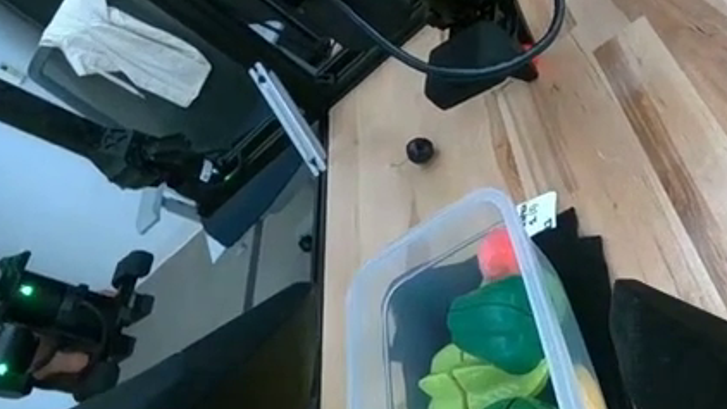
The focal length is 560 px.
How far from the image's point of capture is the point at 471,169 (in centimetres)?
45.4

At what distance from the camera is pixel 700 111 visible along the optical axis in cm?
31.8

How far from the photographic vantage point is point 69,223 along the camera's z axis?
311.3cm

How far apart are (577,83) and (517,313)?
0.735 ft

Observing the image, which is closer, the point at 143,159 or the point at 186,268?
the point at 143,159

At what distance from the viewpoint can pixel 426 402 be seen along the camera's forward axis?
326 mm

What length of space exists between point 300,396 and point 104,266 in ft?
11.954

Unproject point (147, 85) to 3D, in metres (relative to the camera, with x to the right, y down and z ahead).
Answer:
(-0.638, -0.354, 1.740)

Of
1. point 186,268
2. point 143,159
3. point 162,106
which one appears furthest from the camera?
point 186,268

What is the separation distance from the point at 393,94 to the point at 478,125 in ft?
0.527

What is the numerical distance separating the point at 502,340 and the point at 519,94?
0.254 m

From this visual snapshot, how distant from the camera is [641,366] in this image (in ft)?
0.291

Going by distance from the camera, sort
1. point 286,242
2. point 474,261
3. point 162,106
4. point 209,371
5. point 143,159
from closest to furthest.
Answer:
1. point 209,371
2. point 474,261
3. point 143,159
4. point 162,106
5. point 286,242

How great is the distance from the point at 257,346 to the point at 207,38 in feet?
2.032

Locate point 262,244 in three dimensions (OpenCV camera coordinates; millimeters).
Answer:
(-450, 180, 2606)

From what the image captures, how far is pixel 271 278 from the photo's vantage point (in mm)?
2392

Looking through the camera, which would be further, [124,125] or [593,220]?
[124,125]

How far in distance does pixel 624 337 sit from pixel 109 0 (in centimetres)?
181.6

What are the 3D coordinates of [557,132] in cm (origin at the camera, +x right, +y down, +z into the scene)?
(14.3, -5.3, 40.0)

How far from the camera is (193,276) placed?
3.050 metres

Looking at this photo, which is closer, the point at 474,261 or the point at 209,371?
the point at 209,371

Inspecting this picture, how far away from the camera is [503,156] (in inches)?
17.02

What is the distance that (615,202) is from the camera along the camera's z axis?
0.334 m
